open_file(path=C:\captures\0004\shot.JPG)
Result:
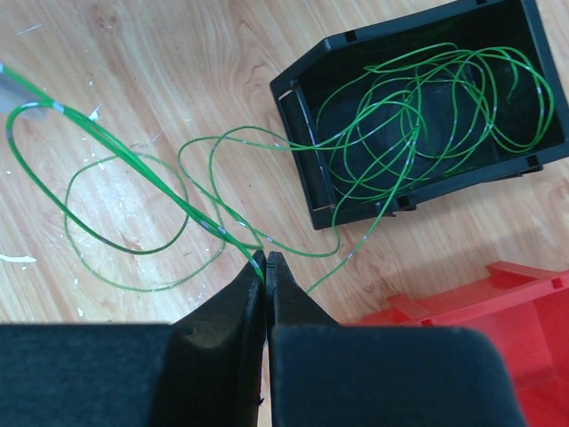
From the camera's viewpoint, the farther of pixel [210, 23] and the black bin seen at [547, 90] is pixel [210, 23].
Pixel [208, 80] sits 32 centimeters from the camera.
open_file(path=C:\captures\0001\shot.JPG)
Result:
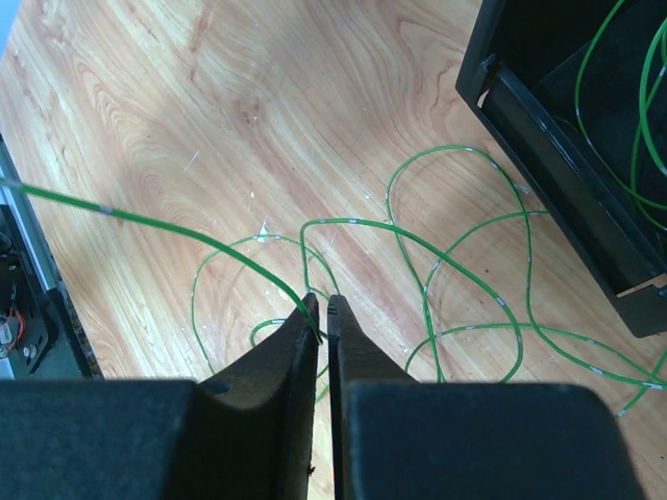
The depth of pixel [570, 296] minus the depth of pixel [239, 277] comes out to -12 centimeters.
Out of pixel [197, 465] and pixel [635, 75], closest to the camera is pixel [197, 465].
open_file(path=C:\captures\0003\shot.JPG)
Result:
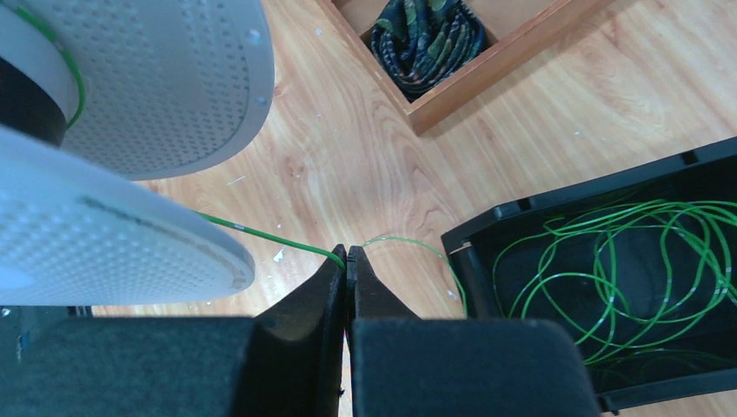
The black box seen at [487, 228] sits 24 centimeters from the camera.
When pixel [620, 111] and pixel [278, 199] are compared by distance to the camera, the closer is pixel [620, 111].
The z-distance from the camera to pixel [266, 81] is 12 centimeters.
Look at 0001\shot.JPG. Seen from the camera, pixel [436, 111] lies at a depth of 23 centimeters.
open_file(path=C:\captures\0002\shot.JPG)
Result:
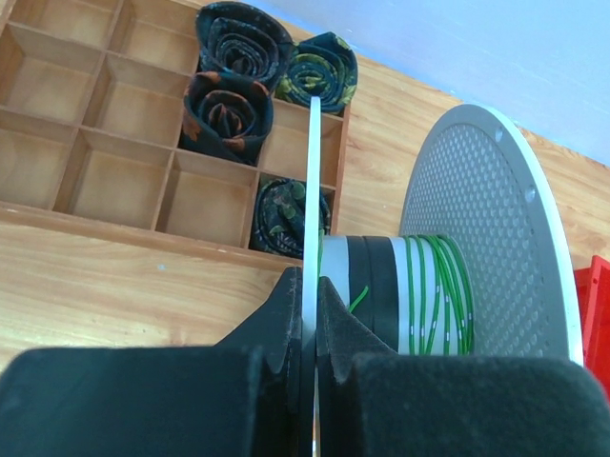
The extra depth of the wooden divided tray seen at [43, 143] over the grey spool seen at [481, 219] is 25 centimeters.
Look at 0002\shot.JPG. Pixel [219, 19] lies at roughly 44 centimeters from the camera.
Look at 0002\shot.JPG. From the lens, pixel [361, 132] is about 52 centimeters away.
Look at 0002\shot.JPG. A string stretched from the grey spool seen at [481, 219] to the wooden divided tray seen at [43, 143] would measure 41 centimeters.
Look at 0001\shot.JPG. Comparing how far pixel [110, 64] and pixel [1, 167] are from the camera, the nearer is pixel [110, 64].
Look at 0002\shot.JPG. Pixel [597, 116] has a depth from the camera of 56 centimeters.
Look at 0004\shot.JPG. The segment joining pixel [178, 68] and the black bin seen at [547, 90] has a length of 28 centimeters.
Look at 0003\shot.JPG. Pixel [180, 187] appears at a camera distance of 40 centimeters.
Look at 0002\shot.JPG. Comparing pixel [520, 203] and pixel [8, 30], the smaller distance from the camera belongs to pixel [520, 203].
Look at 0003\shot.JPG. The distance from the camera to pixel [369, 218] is 33 centimeters.
